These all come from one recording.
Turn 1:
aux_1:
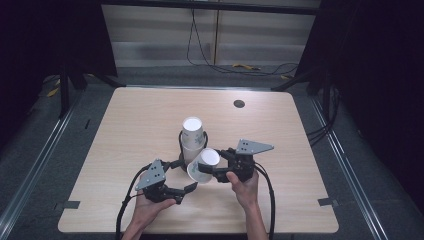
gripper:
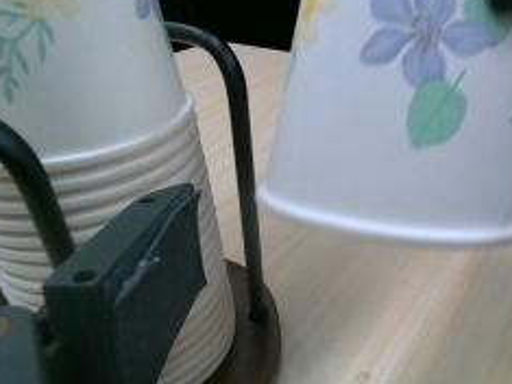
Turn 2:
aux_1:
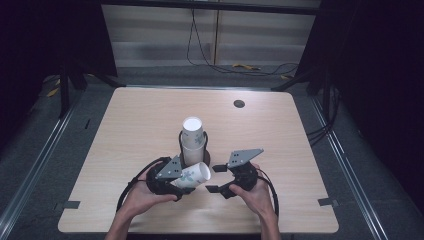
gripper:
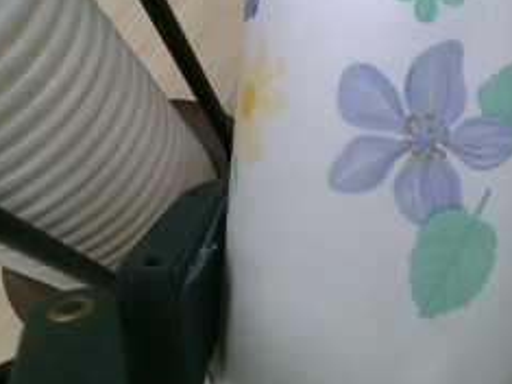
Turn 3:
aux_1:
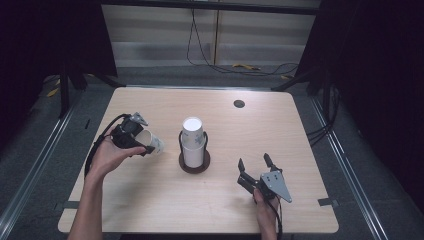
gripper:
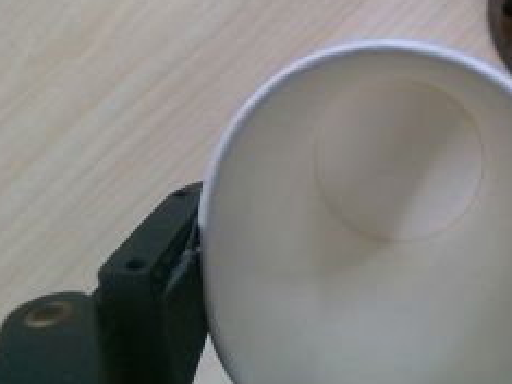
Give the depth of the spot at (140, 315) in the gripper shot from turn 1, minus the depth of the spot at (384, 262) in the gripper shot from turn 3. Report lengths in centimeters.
-3.7
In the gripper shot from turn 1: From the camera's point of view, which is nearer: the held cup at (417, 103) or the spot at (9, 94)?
held cup at (417, 103)
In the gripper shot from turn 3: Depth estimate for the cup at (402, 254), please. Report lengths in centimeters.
11.5
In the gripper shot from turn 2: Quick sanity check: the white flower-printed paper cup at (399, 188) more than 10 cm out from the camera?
no
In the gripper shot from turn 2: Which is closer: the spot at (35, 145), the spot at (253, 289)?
spot at (253, 289)
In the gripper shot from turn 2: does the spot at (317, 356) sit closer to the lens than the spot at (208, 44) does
yes
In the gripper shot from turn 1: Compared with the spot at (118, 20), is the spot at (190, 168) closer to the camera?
no
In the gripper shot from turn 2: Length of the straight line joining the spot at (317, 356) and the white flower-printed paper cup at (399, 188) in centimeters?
2.2
